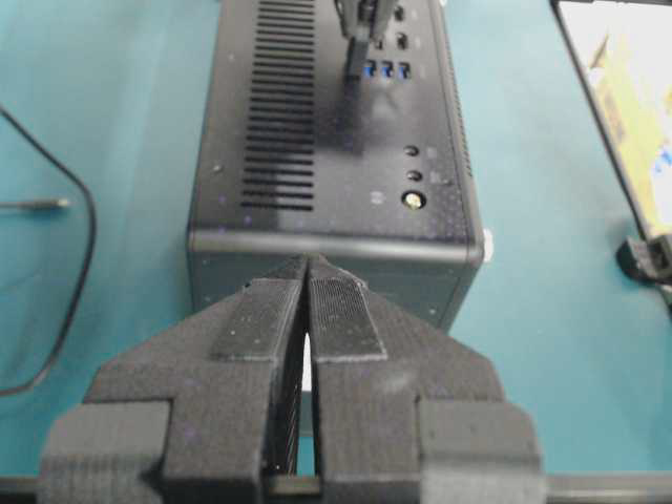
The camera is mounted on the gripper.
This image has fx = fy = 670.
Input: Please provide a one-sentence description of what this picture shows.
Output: A two-fingered gripper is positioned in front of a black electronic device with vents and ports, which rests on a teal surface with a dark cable to its left.
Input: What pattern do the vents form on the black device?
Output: The vents form a column of parallel horizontal slots.
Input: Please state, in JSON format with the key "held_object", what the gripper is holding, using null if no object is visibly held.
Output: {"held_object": null}
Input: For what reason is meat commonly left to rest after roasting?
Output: Resting allows the meat to retain more of its juices when it is carved.
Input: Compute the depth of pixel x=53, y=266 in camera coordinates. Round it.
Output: 47 centimetres
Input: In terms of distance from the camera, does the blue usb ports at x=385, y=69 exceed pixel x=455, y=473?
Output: yes
